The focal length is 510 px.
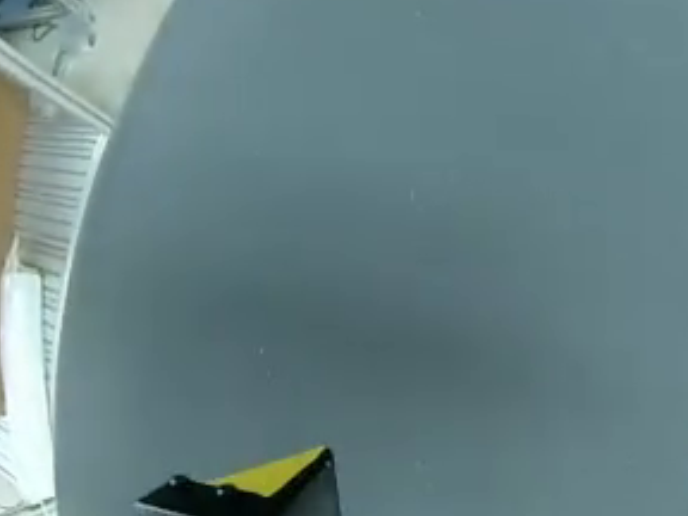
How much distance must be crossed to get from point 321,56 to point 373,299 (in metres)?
0.15

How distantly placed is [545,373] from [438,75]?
18.0cm

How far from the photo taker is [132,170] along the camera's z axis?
1.044 feet

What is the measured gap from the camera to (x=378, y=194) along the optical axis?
27.4 centimetres

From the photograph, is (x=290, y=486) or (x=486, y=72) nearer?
(x=290, y=486)

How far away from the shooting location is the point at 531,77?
26.6 centimetres

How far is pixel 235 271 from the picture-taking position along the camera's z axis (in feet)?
0.94

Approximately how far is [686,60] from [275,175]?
0.867ft

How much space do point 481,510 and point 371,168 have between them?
0.20m

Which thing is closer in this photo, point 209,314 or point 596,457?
point 596,457

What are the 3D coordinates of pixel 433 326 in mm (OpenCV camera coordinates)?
(46, 35, 256)

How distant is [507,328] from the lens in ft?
0.81

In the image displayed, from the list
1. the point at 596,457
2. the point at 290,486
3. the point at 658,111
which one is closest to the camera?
the point at 290,486

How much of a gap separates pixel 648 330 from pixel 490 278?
0.09m

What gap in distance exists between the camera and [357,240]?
10.74 inches

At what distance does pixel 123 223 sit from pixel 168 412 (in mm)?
122

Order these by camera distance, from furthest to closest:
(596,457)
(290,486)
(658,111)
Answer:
1. (658,111)
2. (596,457)
3. (290,486)

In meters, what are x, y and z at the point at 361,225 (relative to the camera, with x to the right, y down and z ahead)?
(0.010, -0.017, 0.273)

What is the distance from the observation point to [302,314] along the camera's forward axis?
0.27 m

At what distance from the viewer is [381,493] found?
0.816ft

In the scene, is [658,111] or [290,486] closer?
[290,486]

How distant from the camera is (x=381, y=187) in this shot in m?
0.28

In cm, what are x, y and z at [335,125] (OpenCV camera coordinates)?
(-0.8, -7.6, 28.7)
